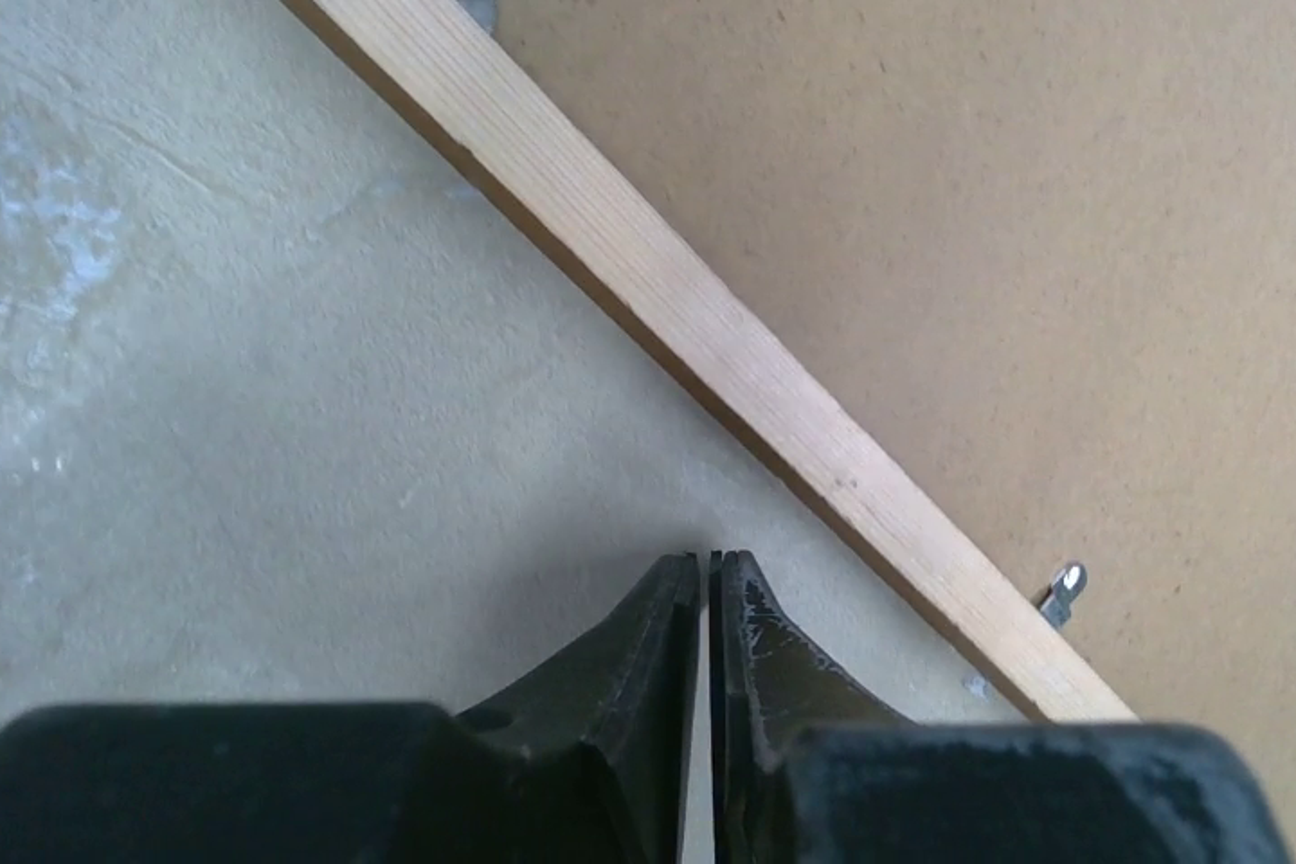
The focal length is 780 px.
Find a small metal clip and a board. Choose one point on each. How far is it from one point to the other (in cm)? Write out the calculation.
Small metal clip: at (1068, 584), depth ≈ 17.4 cm
Board: at (1098, 229), depth ≈ 16.6 cm
Offset across the image ≈ 7.8 cm
Depth offset = 17.4 - 16.6 = 0.8 cm
Distance = √(offset across the image² + depth offset²) = √(7.8² + 0.8²) = 7.8 cm
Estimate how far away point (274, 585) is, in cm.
12.7
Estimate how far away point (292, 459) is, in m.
0.126
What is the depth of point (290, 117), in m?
0.120
